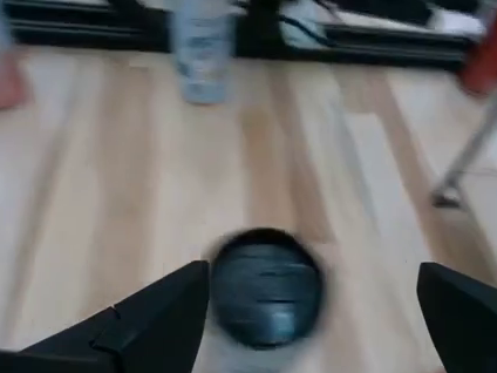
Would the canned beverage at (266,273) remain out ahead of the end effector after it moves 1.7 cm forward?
Yes.
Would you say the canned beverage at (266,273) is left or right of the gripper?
left
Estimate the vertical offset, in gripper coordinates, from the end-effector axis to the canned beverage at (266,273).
Down: 2.3 cm.
